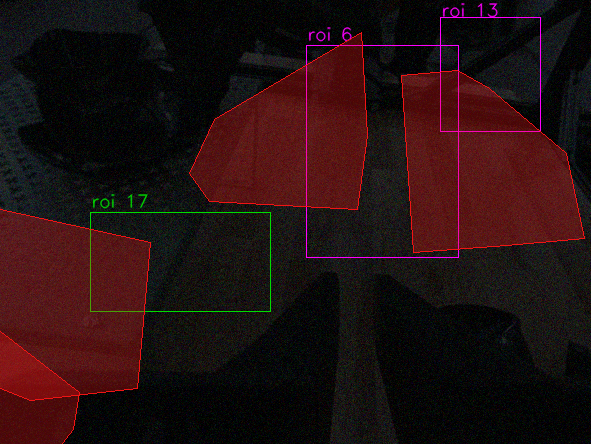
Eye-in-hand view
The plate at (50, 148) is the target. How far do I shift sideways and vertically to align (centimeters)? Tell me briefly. 18.3 cm to the left and 1.6 cm up, then it's aligned.
